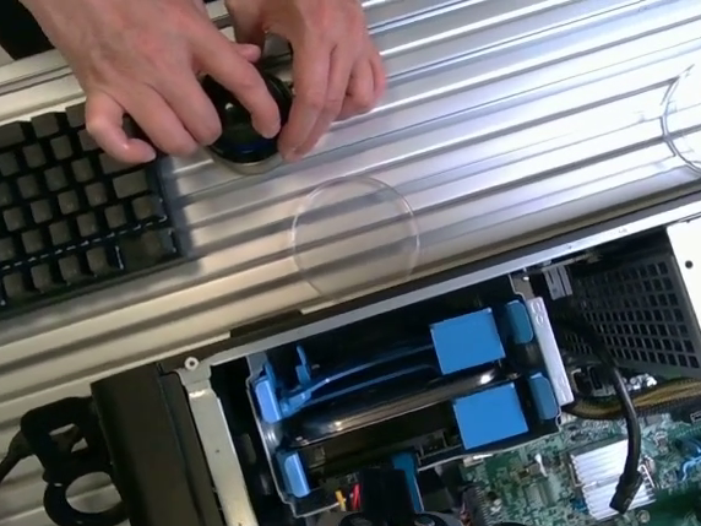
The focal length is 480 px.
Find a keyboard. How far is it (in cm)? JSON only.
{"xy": [58, 221], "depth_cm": 32.3}
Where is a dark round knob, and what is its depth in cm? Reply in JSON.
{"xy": [240, 146], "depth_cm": 32.6}
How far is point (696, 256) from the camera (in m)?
0.19
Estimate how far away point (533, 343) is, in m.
0.20
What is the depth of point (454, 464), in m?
0.33
